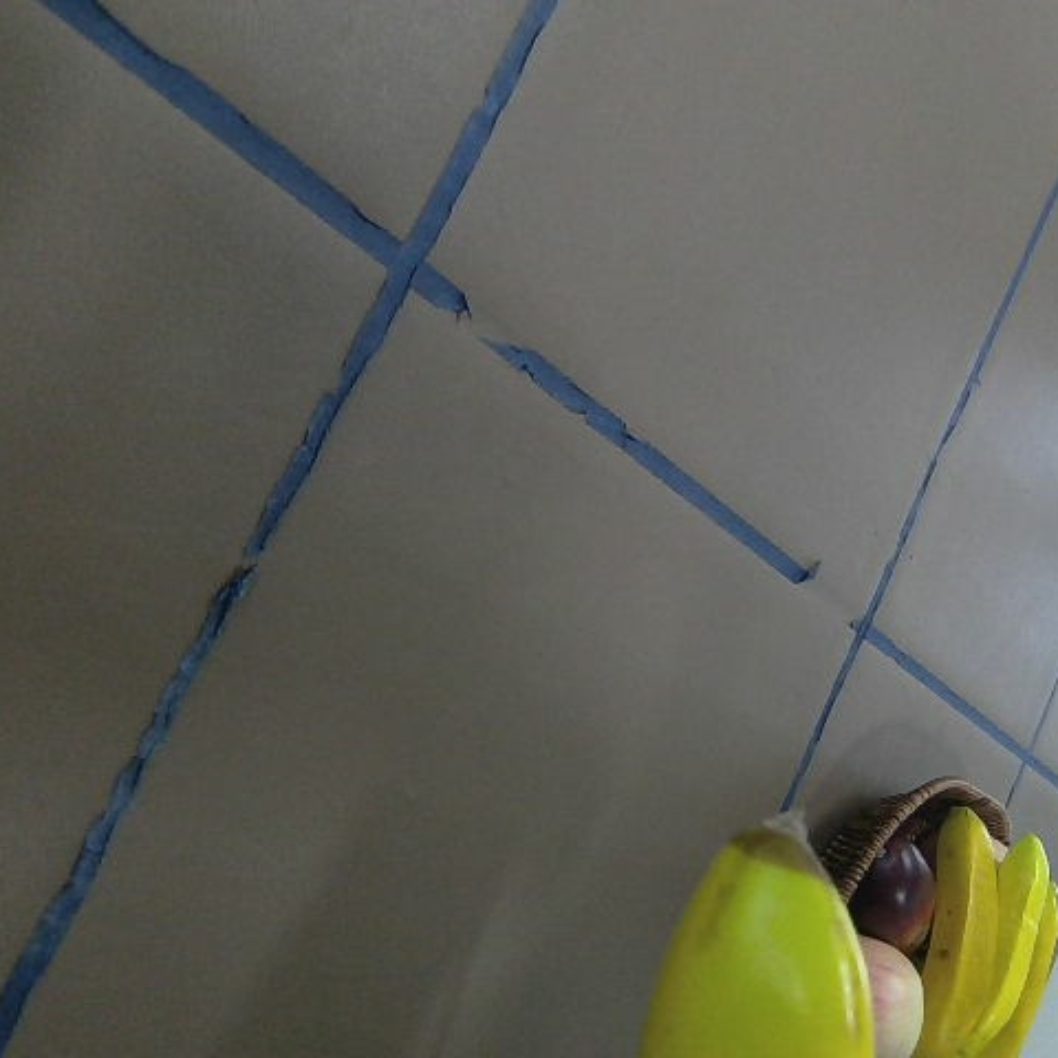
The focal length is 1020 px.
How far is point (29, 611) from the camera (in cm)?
26.9
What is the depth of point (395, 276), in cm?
32.5
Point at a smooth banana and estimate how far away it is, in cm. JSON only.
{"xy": [1023, 876], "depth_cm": 69.0}
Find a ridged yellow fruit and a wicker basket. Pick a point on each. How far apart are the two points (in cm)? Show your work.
Ridged yellow fruit: at (959, 968), depth ≈ 65.1 cm
Wicker basket: at (847, 865), depth ≈ 61.8 cm
Offset in the image plane ≈ 10.9 cm
Depth offset = 65.1 - 61.8 = 3.3 cm
Total distance = sqrt(offset in the image plane^2 + depth offset^2) = sqrt(10.9^2 + 3.3^2) = 11.4 cm
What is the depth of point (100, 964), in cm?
30.9
